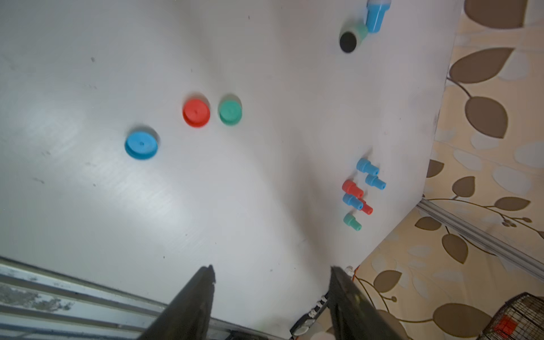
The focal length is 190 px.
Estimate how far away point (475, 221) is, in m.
0.652
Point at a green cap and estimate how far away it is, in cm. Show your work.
Position in the image: (230, 112)
Edges: (219, 112), (241, 112)
Apparent size = 241 - 219 = 22 px
Real size: about 2.6 cm
Depth = focal length * real size / apparent size = 190 * 2.6 / 22 = 22.5 cm
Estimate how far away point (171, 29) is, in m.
0.161
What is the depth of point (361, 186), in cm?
45.8
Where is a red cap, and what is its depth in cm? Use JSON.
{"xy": [196, 113], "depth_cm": 19.6}
